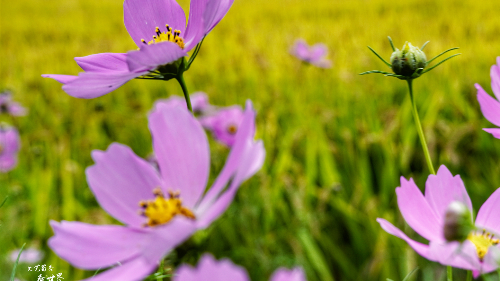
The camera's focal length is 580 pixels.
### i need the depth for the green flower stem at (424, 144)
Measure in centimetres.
19.3

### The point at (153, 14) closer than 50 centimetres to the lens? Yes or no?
yes

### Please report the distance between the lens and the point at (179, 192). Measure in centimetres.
17.8

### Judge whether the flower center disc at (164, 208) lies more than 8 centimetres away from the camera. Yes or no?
yes

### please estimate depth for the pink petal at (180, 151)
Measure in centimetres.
17.2

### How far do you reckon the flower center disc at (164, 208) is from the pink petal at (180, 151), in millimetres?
18

